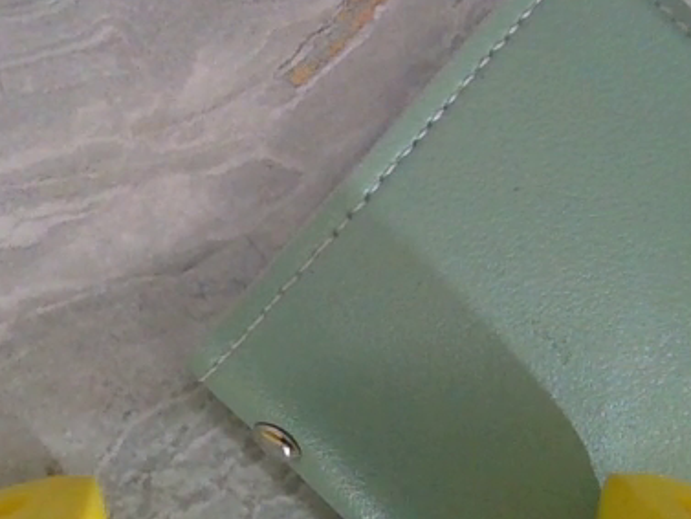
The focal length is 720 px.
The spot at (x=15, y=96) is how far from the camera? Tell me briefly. That's 0.097m.
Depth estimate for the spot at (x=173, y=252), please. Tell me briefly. About 0.099m.
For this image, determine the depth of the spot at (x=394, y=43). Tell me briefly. It's 0.109m away.
